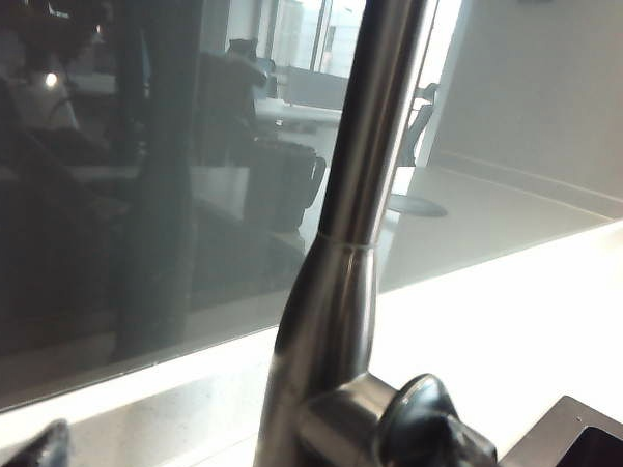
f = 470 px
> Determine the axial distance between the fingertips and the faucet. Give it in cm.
Around 5.7 centimeters
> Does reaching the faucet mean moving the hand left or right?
Right
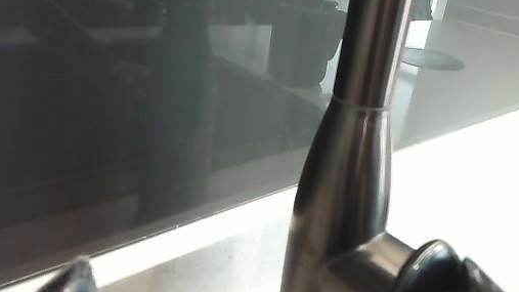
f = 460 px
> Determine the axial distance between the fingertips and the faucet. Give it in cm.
Around 5.4 centimeters
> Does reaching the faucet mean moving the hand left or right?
Right
